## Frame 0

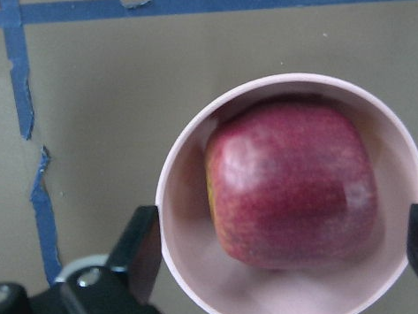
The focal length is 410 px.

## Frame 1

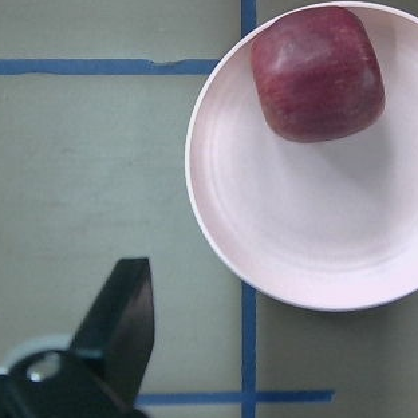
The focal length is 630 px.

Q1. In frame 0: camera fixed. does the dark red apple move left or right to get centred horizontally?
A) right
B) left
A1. B)

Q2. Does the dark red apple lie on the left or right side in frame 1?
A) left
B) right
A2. B)

